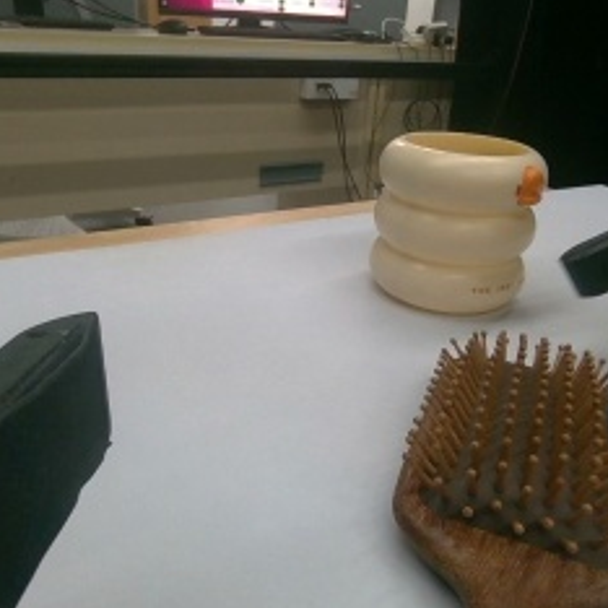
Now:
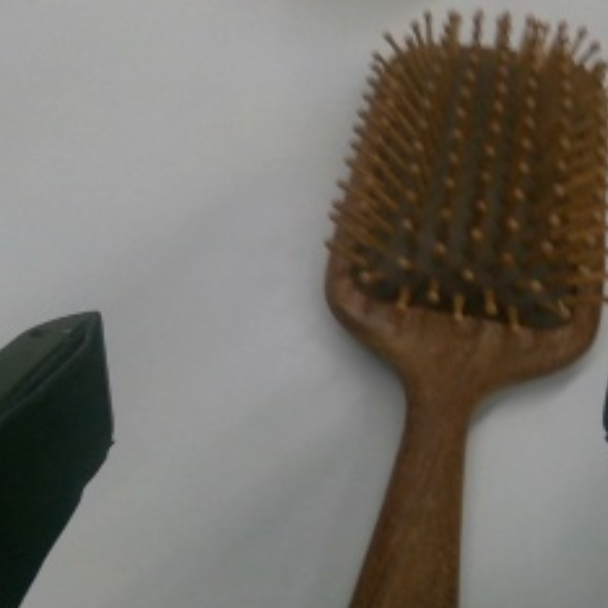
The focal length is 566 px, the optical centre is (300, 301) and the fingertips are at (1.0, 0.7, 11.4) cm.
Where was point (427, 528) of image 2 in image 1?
out of view
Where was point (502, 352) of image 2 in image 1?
[560, 579]
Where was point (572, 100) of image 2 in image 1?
[601, 402]
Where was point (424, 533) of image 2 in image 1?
out of view
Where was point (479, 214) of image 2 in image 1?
[532, 463]
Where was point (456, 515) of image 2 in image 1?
out of view
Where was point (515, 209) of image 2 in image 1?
[562, 463]
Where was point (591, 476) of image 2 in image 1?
out of view
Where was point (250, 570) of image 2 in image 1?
out of view
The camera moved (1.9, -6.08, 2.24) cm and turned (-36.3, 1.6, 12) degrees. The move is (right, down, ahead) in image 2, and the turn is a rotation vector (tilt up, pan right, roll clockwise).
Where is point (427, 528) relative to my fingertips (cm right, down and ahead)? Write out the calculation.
Match in image 1: out of view, so can't triangulate
Depth ≈ 13.5 cm
Right of the camera = (x - centre x) · depth / focal length = (427 - 300) · 13.5 / 566 = 3.0 cm
Down from the camera = (y - centre y) · depth / focal length = (528 - 301) · 13.5 / 566 = 5.4 cm
Offset = (right, down, depth) - fingertips = (3.0, 5.4, 13.5) - (1.0, 0.7, 11.4) = (2.0, 4.7, 2.1) cm
Between the fingers? no
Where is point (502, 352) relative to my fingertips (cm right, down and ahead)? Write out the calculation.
Match in image 1: (560, 579)
Lens distortion: small
Corrected for the turn = (560, 579) rotated by (36.3, -1.6, -12) degrees = (537, 148)
Disparity in y = 148 - 352 = -204 px
Pixels from centre = 148 - 301 = -153 px
Depth = (focal length · move down - pixels from centre · move ahead) / disparity = (566 · (-6.08) - (-153) · 2.24) / (-204) = (-3441.28 - (-342.72)) / (-204) = -3098.56 / (-204) = 15.2 cm
Right of the camera = (x - centre x) · depth / focal length = (502 - 300) · 15.2 / 566 = 5.4 cm
Down from the camera = (y - centre y) · depth / focal length = (352 - 301) · 15.2 / 566 = 1.4 cm
Offset = (right, down, depth) - fingertips = (5.4, 1.4, 15.2) - (1.0, 0.7, 11.4) = (4.4, 0.7, 3.8) cm
Between the fingers? no
